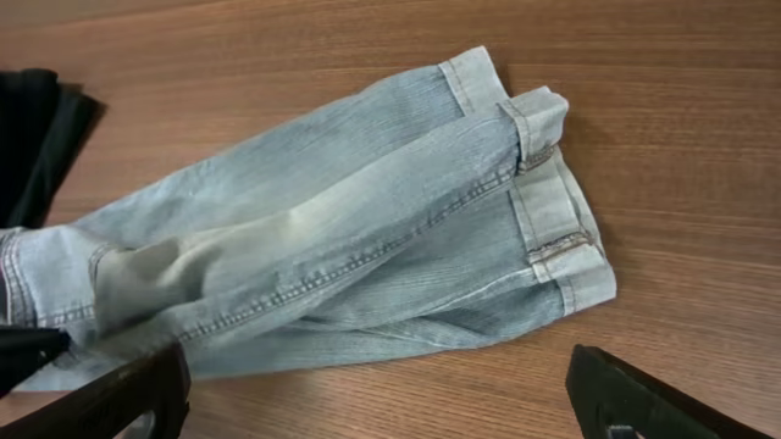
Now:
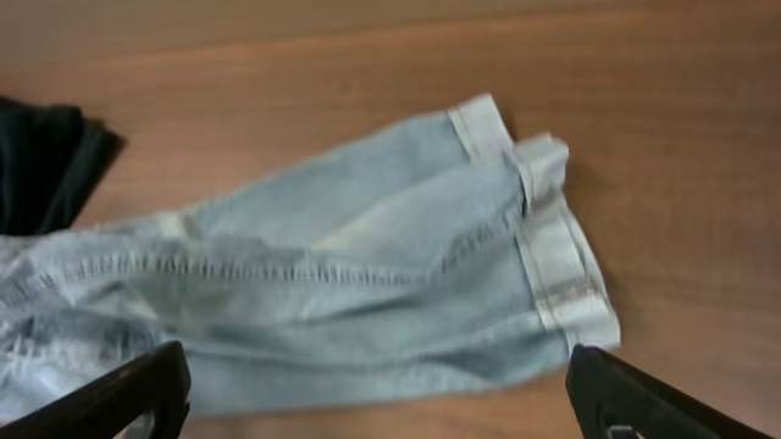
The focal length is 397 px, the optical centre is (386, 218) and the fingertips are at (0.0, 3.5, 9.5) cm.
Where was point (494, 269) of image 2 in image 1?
[486, 224]
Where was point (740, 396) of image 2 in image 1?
[734, 346]
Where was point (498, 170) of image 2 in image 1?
[493, 124]
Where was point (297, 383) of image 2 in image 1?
[289, 346]
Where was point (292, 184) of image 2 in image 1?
[279, 145]
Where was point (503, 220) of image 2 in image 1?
[496, 175]
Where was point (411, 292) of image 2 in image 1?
[399, 251]
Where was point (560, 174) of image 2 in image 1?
[558, 128]
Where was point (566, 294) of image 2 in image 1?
[561, 249]
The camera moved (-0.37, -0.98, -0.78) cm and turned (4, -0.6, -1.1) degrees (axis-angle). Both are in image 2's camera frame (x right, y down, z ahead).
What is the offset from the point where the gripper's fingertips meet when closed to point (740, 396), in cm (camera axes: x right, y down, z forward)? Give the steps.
Same point in image 1: (734, 346)
Lens distortion: small, but there's too little parallax to triangulate reliably
Depth by eye: about 21.2 cm
Right of the camera: about 19.1 cm
Down from the camera: about 9.7 cm
From the fingertips = (right, down, depth) - fingertips = (19.1, 9.7, 21.2) - (0.0, 3.5, 9.5) = (19.1, 6.2, 11.7) cm
Is that point where the fingertips would close? no
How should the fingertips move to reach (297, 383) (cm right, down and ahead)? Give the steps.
Same point in image 1: (289, 346)
Lens distortion: small
Without the rotation = (289, 346) rotated by (-4, 0.6, 1.1) degrees = (288, 375)
Parallax in x = 288 - 297 = -9 px, too small to triangulate
Depth by eye: about 26.7 cm
Right of the camera: about -6.1 cm
Down from the camera: about 11.2 cm
From the fingertips = (right, down, depth) - fingertips = (-6.1, 11.2, 26.7) - (0.0, 3.5, 9.5) = (-6.1, 7.7, 17.2) cm
Is that point where the fingertips would close? no
